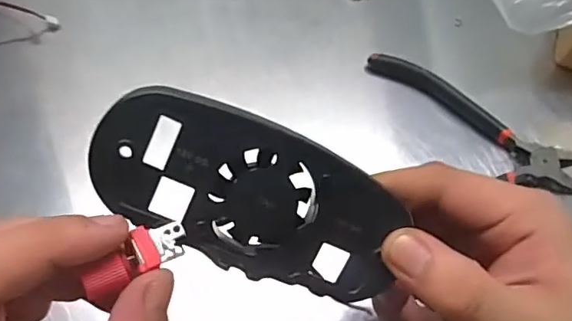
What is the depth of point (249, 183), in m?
0.168
